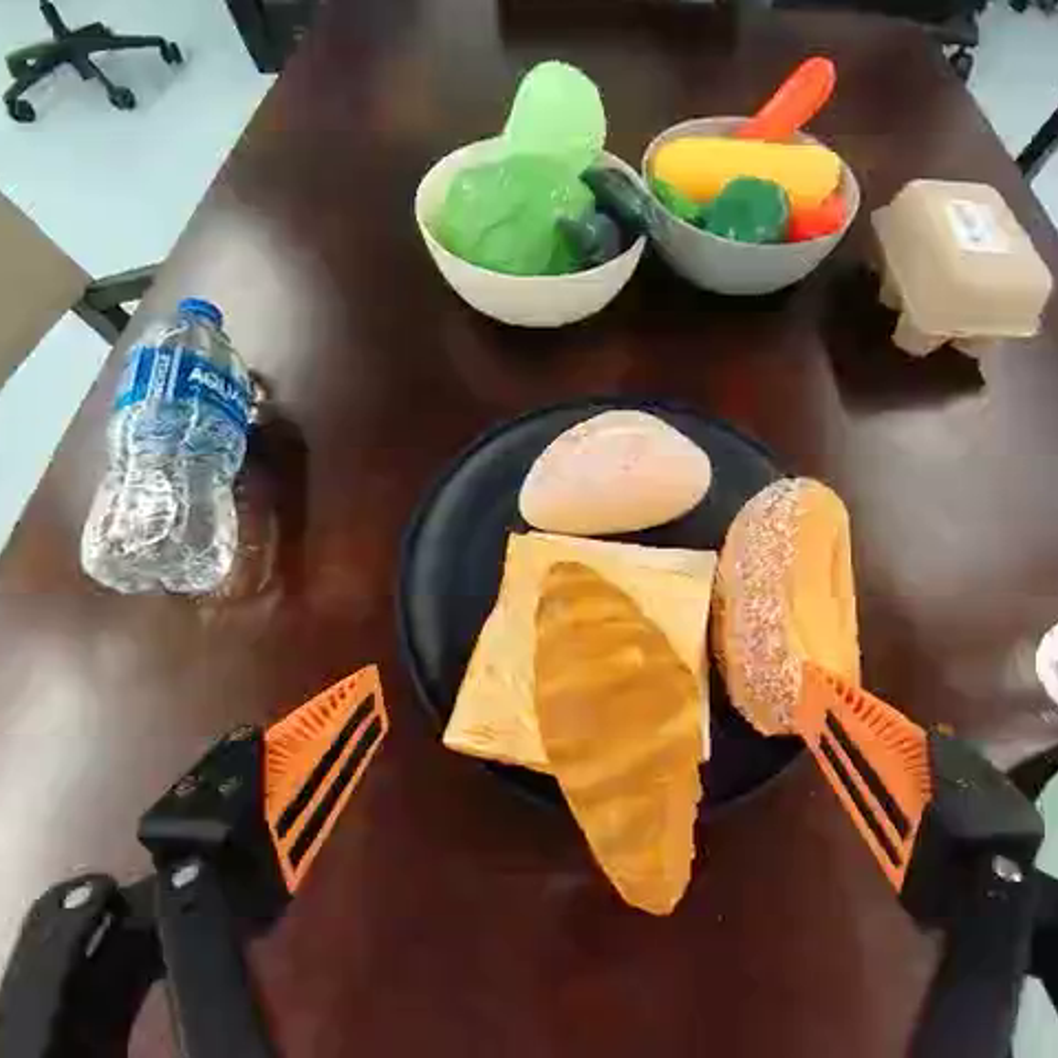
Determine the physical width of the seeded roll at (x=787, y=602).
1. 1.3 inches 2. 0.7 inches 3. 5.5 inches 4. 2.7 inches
4
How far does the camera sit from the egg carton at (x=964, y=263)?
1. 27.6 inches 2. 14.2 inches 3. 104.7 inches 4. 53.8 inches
2
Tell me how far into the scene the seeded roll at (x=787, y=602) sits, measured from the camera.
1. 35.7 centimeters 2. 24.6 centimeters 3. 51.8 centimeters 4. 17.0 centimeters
2
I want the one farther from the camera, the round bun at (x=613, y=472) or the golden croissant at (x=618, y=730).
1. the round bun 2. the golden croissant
1
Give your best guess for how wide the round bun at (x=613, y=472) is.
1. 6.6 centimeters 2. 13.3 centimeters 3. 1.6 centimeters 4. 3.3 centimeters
1
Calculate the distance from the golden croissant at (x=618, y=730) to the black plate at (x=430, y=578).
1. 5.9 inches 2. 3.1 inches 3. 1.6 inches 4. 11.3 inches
1
